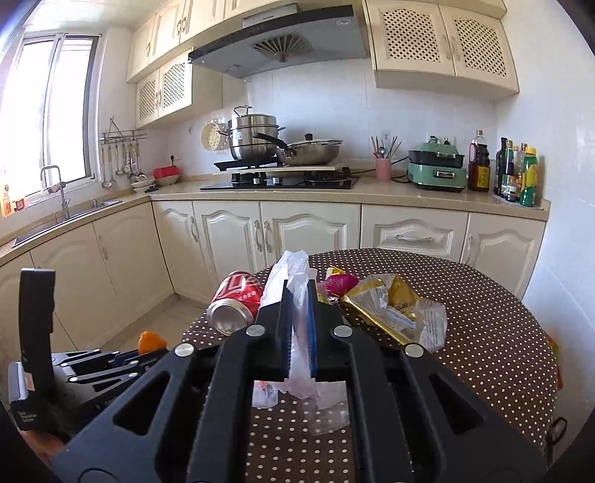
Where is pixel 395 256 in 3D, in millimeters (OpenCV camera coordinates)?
(214, 61, 479)

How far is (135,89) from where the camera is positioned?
1308 mm

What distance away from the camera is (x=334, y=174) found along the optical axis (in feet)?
3.559

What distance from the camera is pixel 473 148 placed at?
785 mm

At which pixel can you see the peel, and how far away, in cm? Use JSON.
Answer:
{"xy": [149, 342], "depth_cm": 17.2}

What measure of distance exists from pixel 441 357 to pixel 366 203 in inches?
23.85

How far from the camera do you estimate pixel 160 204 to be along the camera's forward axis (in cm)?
117.0

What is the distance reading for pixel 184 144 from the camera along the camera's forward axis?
1664 millimetres

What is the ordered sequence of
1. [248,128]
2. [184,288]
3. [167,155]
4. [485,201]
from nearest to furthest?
1. [485,201]
2. [248,128]
3. [184,288]
4. [167,155]

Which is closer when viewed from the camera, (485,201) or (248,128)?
(485,201)

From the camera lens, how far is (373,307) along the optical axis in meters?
0.267

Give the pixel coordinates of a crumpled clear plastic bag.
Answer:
(294,293)

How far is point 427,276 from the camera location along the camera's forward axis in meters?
0.390

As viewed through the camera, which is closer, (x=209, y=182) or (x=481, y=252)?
(x=481, y=252)

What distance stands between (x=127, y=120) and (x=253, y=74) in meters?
1.115

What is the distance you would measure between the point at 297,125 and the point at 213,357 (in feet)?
4.611

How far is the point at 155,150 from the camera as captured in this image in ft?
5.446

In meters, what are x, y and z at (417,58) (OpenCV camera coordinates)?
(0.515, -0.747, 0.692)

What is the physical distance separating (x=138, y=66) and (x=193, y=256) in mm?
1569
